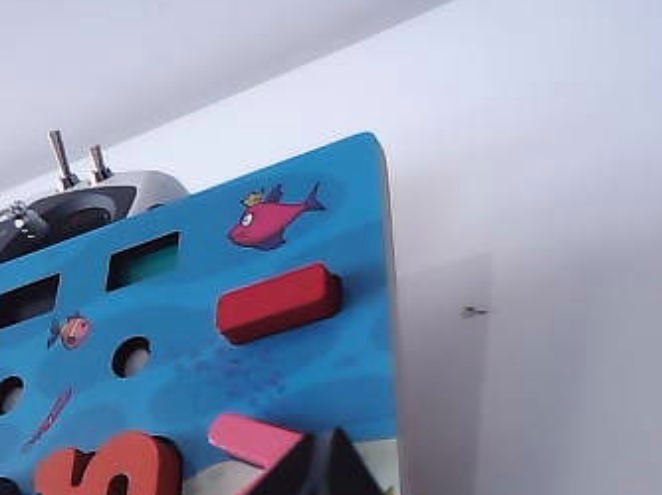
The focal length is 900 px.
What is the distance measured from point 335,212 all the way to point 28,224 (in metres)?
0.144

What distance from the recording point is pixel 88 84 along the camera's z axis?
24.11 inches

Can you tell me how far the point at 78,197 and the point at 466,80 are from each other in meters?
0.183

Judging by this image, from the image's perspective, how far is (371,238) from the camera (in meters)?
0.233

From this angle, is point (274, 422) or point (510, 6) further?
point (510, 6)

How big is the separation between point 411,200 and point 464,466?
5.87 inches

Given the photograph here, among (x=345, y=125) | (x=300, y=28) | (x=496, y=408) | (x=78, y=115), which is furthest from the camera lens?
(x=78, y=115)

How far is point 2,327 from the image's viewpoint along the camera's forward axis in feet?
0.950

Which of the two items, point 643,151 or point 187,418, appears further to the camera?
point 643,151

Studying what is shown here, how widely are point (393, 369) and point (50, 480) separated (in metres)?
0.094

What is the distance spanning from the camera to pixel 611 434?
8.44 inches

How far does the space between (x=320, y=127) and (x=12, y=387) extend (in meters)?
0.241

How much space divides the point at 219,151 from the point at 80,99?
15.6 cm

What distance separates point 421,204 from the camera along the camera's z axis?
13.85 inches

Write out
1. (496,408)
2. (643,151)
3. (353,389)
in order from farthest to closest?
(643,151), (496,408), (353,389)

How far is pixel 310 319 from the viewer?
0.226 meters

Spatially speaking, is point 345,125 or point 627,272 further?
point 345,125

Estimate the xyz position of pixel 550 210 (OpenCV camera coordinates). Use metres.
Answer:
(0.075, -0.013, 0.305)

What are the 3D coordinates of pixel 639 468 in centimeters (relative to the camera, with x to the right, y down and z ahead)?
(7.1, 5.1, 20.3)

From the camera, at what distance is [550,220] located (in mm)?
299

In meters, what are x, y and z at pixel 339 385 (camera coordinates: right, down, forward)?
(0.002, 0.033, 0.212)

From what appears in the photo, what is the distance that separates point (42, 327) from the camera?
27.7 centimetres

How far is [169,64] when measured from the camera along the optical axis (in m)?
0.596
